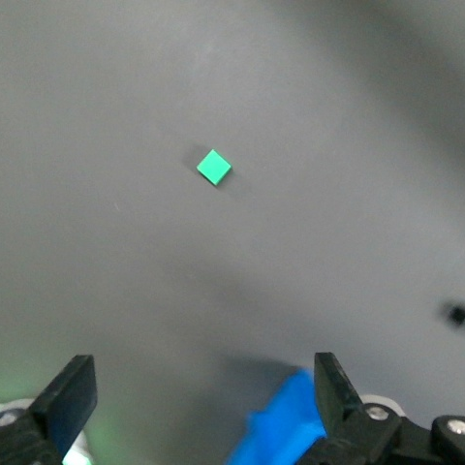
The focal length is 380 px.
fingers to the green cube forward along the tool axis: 407 mm
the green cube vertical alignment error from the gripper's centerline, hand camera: 130 mm up
